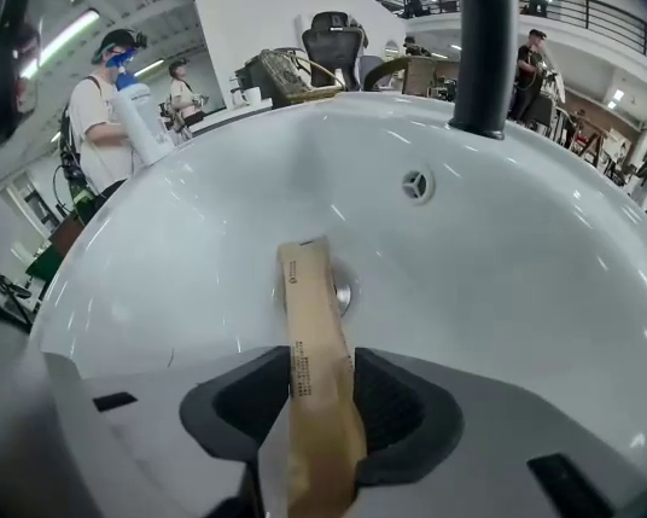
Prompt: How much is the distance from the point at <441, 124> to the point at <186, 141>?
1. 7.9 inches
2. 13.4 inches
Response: 2

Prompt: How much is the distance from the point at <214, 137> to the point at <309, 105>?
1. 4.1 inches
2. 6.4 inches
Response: 2

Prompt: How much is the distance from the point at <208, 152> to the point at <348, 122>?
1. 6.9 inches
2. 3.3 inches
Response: 1

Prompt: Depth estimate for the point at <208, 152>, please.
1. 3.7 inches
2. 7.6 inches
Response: 2

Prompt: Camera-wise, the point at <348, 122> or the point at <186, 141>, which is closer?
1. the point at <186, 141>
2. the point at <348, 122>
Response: 2

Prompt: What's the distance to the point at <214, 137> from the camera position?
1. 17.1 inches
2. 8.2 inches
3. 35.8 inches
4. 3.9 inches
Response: 2

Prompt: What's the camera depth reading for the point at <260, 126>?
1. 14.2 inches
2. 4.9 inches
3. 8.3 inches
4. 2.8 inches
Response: 3

